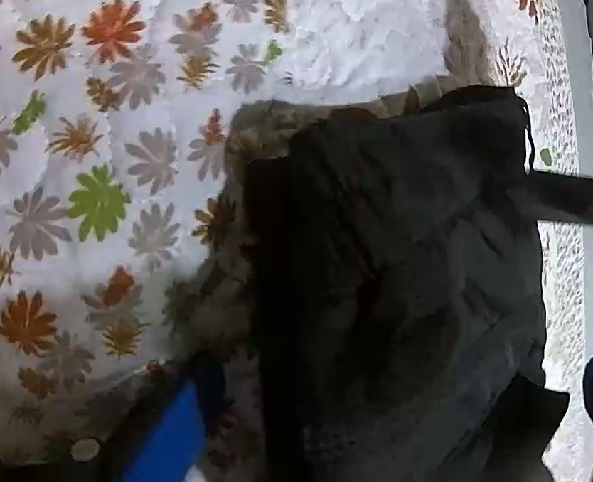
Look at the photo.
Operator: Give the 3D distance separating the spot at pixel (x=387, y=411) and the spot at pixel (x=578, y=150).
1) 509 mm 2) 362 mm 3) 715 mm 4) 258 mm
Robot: 3
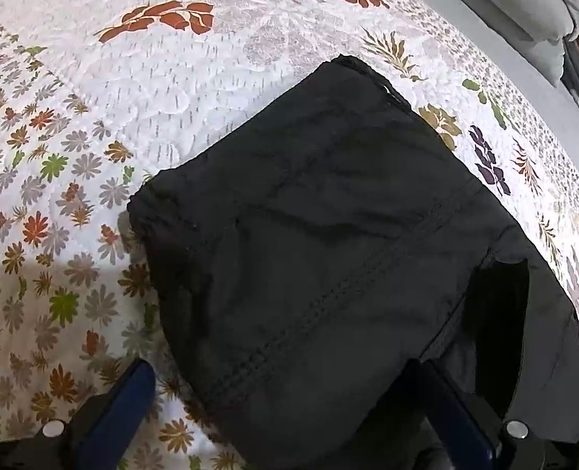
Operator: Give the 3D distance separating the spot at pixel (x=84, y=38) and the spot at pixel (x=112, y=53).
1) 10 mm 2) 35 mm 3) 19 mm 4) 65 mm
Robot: 2
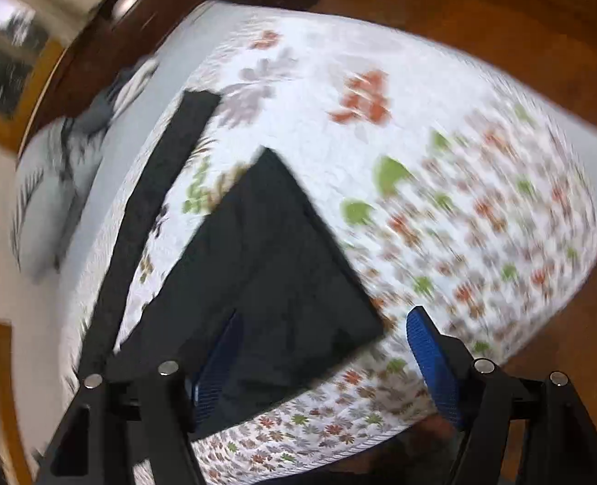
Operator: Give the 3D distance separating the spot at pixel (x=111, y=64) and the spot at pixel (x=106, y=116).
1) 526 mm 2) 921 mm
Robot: 1
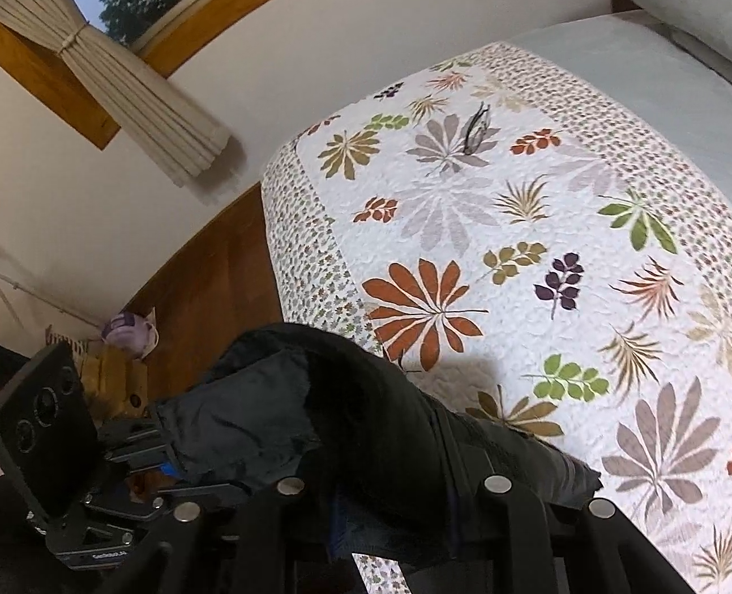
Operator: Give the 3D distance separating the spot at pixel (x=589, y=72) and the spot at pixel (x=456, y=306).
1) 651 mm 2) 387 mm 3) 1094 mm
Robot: 1
